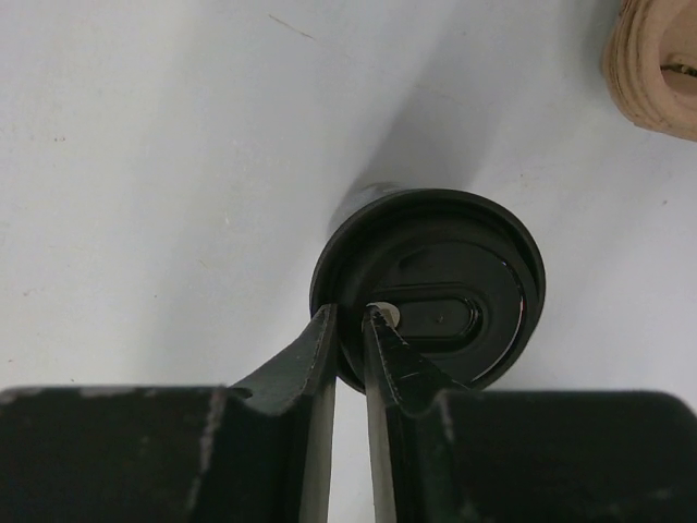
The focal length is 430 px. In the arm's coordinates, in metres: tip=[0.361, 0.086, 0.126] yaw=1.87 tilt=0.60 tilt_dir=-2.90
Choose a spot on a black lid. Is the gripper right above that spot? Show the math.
Black lid: at (443, 255)
Spot straight below the gripper: (349, 312)
Gap right in the picture: about 0.031 m
Gap up in the picture: about 0.021 m
Picture right, in the arm's axes = (cos(yaw), sin(yaw)) = (cos(1.87), sin(1.87)) = (-0.295, 0.956)
Picture up, in the arm's axes = (-sin(yaw), cos(yaw)) = (-0.956, -0.295)
Move = gap right * picture right + gap up * picture up = 0.031 * (-0.295, 0.956) + 0.021 * (-0.956, -0.295) = (-0.029, 0.023) m
New position = tip + move = (0.361, 0.086) + (-0.029, 0.023) = (0.332, 0.109) m
Length of the move = sqrt((-0.029)^2 + 0.023^2) = 0.037 m
Lined up (within 0.02 m)? 0.037 >= 0.02, so no
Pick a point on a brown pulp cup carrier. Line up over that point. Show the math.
Brown pulp cup carrier: at (649, 60)
Spot straight below the gripper: (349, 312)
Gap right in the picture: about 0.124 m
Gap up in the picture: about 0.087 m
Picture right, in the arm's axes = (cos(yaw), sin(yaw)) = (cos(1.87), sin(1.87)) = (-0.295, 0.956)
Picture up, in the arm's axes = (-sin(yaw), cos(yaw)) = (-0.956, -0.295)
Move = gap right * picture right + gap up * picture up = 0.124 * (-0.295, 0.956) + 0.087 * (-0.956, -0.295) = (-0.120, 0.093) m
New position = tip + move = (0.361, 0.086) + (-0.120, 0.093) = (0.241, 0.179) m
Length of the move = sqrt((-0.120)^2 + 0.093^2) = 0.152 m
Already lined up (within 0.02 m)? 0.152 >= 0.02, so no
